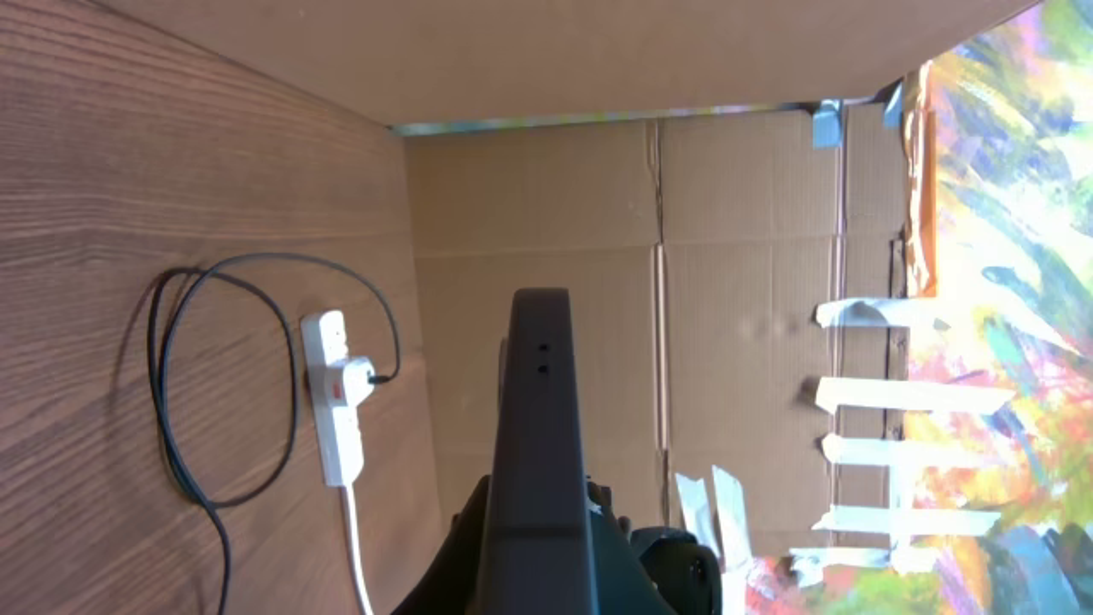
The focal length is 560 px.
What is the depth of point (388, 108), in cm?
77.1
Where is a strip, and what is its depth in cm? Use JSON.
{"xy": [844, 392], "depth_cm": 98.5}
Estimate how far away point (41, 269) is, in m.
0.33
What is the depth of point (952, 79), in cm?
89.8
